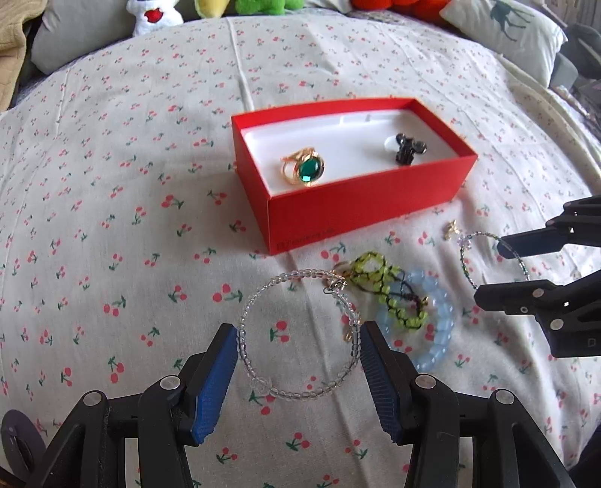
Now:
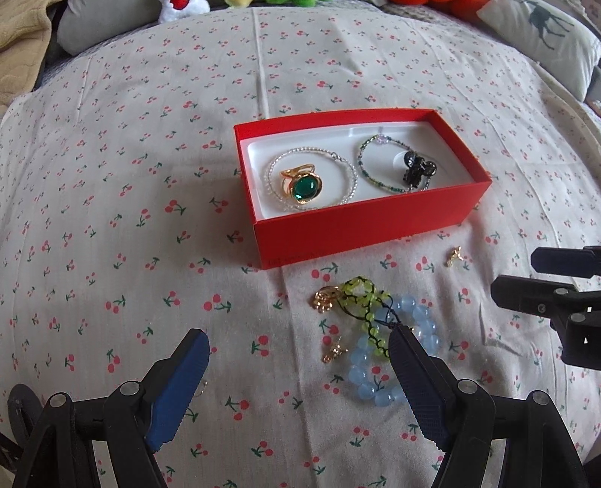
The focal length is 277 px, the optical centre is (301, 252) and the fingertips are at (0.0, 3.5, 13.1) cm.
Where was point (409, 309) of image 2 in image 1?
[418, 281]
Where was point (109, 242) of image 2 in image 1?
[103, 244]
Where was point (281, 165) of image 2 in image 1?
[281, 151]
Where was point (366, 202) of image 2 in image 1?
[367, 176]
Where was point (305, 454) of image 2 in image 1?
[344, 439]
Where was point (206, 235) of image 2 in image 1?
[207, 226]
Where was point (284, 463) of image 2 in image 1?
[323, 453]
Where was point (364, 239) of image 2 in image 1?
[367, 218]
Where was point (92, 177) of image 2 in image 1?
[79, 183]
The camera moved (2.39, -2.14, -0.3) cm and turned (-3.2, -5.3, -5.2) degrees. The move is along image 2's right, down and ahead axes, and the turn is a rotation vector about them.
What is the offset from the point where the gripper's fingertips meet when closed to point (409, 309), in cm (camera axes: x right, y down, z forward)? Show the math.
Match in image 1: (418, 281)
Lens distortion: small
Corrected for the turn = (418, 281) rotated by (3.2, 5.3, 5.2) degrees = (446, 278)
Shift in x = 446 − 409 = 37 px
Pixels from centre = 446 − 301 = 145 px
Depth = (focal length × move right − pixels from centre × move ahead) ÷ shift = (277 × 2.39 − 145 × (-0.3)) ÷ 37 = (662.03 − (-43.5)) ÷ 37 = 705.53 ÷ 37 = 19.1 cm
Right of the camera ≈ 8.0 cm
Down from the camera ≈ 4.2 cm
Offset = (right, down, depth) − fingertips = (8.0, 4.2, 19.1) − (0.0, 3.5, 13.1) = (8.0, 0.7, 6.0) cm
Is that point where the fingertips would close? no
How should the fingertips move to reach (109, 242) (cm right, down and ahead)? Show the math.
Match in image 1: (103, 244)
Lens distortion: large, but it has little effect on this depth
Corrected for the turn = (103, 244) rotated by (3.2, 5.3, 5.2) degrees = (141, 214)
Shift in x = 141 − 109 = 32 px
Pixels from centre = 141 − 301 = -160 px
Depth = (focal length × move right − pixels from centre × move ahead) ÷ shift = (277 × 2.39 − (-160) × (-0.3)) ÷ 32 = (662.03 − 48) ÷ 32 = 614.03 ÷ 32 = 19.2 cm
Right of the camera ≈ -16.1 cm
Down from the camera ≈ -0.8 cm
Offset = (right, down, depth) − fingertips = (-16.1, -0.8, 19.2) − (0.0, 3.5, 13.1) = (-16.1, -4.3, 6.1) cm
Is that point where the fingertips would close? no
